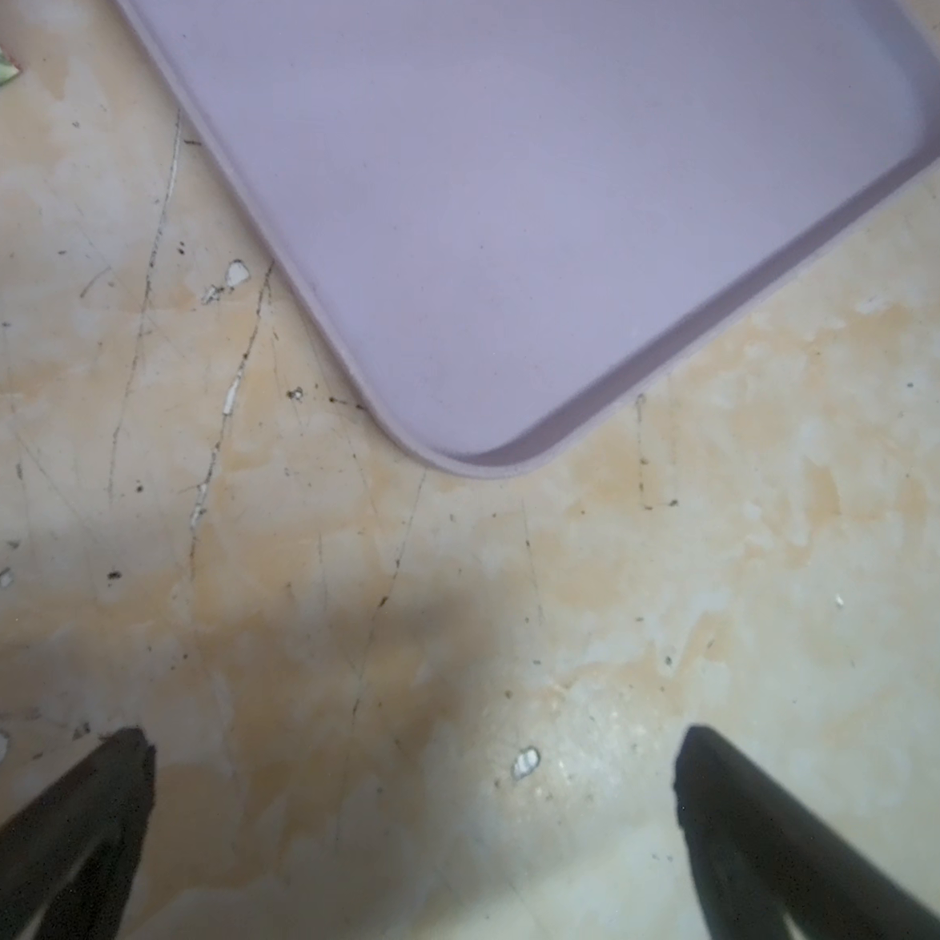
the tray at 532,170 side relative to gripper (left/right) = right
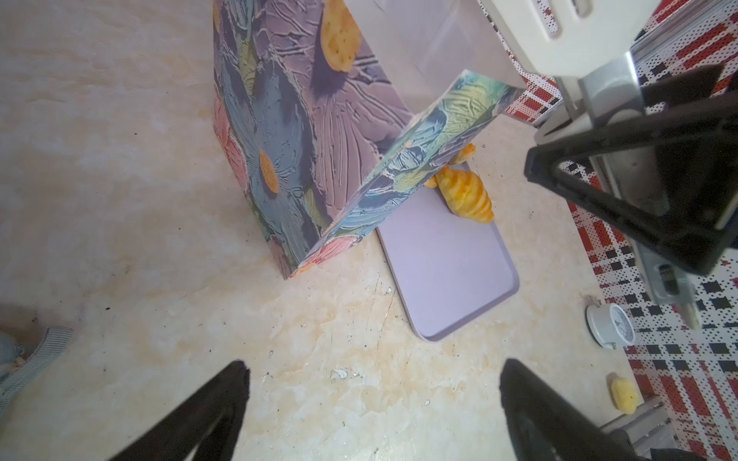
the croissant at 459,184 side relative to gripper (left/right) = right
